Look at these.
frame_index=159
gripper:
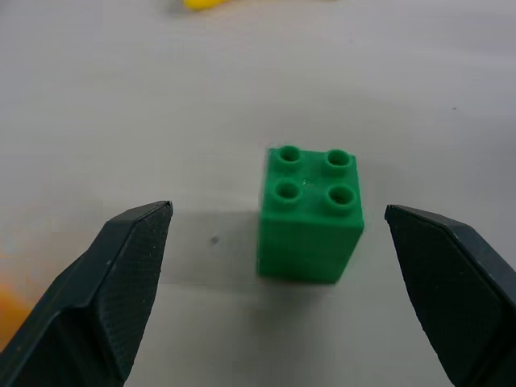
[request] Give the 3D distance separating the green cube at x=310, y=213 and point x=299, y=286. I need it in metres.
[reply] 0.037 meters
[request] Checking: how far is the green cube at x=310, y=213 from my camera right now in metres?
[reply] 0.099 meters
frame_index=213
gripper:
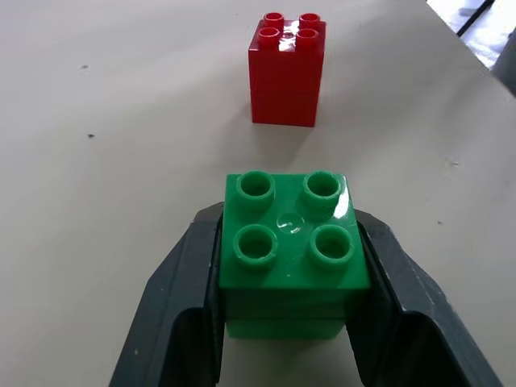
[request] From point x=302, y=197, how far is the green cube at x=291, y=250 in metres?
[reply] 0.015 meters
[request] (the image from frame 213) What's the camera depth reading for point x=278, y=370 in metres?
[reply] 0.085 meters
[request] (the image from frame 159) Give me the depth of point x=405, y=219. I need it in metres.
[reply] 0.092 meters
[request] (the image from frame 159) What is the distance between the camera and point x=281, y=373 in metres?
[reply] 0.099 meters
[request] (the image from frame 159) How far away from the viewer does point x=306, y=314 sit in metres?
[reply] 0.112 meters
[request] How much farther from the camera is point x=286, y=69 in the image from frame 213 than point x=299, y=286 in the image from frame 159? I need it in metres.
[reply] 0.023 meters
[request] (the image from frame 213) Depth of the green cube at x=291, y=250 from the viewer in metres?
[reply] 0.072 meters
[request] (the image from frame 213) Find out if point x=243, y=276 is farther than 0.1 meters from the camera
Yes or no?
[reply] No
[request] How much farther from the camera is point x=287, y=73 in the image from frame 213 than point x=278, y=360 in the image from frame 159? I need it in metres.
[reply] 0.043 meters
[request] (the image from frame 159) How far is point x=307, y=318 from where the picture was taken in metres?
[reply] 0.111 meters
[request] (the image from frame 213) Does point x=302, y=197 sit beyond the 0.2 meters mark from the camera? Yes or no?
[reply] No
